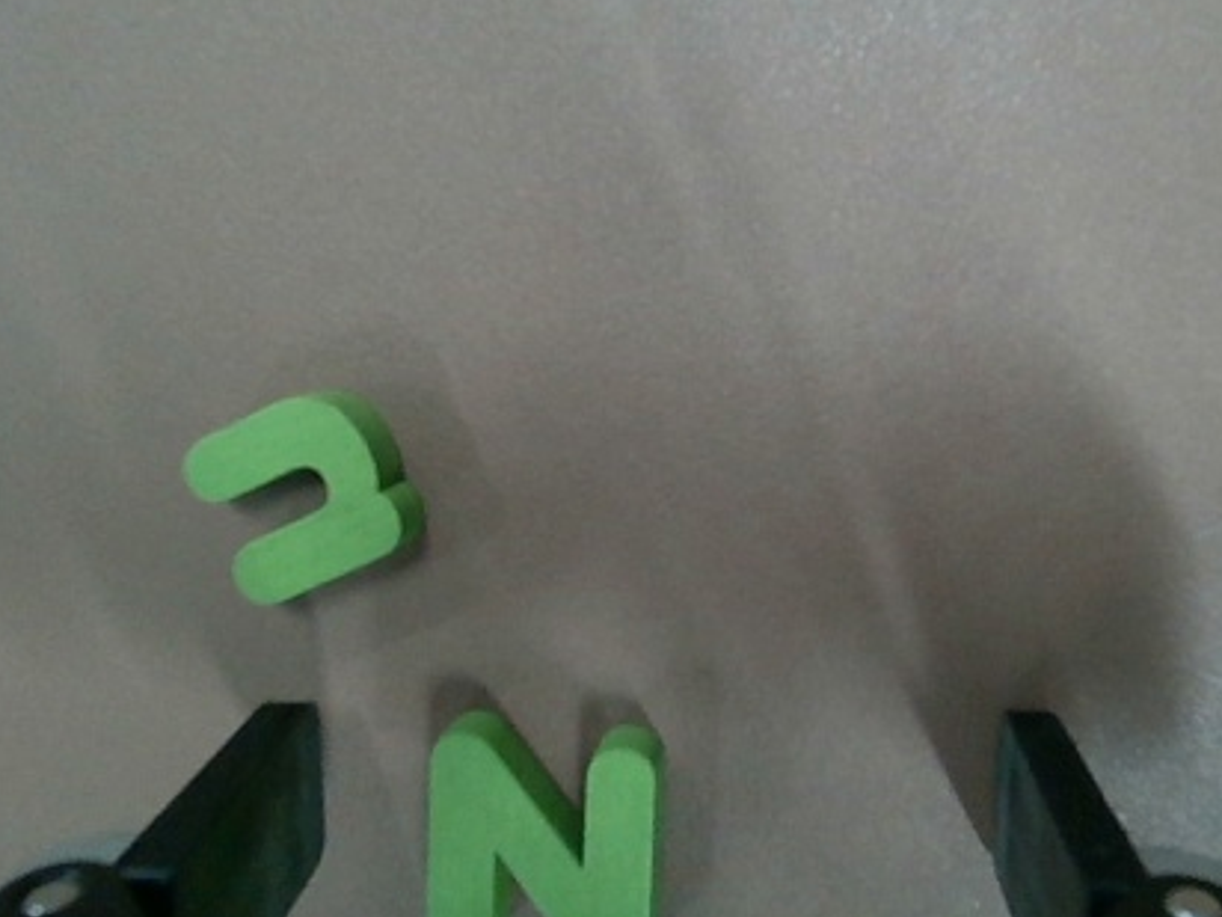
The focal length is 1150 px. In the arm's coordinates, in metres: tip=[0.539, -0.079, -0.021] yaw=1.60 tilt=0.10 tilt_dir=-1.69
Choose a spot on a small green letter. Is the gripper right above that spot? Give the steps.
Small green letter: pixel (502, 826)
Going straight down, the gripper lands at: (660, 767)
Error right in the image ≈ -0.018 m
Error up in the image ≈ 0.000 m
Image right, in the arm's axes = (cos(yaw), sin(yaw)) = (cos(1.60), sin(1.60)) = (-0.029, 1.000)
Image up, in the arm's axes = (-sin(yaw), cos(yaw)) = (-1.000, -0.029)
Move = error right · image right + error up · image up = -0.018 · (-0.029, 1.000) + 0.000 · (-1.000, -0.029) = (0.001, -0.018) m
Goal = tip + move = (0.539, -0.079) + (0.001, -0.018) = (0.540, -0.097) m
Length of the move = √(0.001² + (-0.018)²) = 0.018 m
Lined up (within 0.02 m)? 0.018 < 0.02, so yes
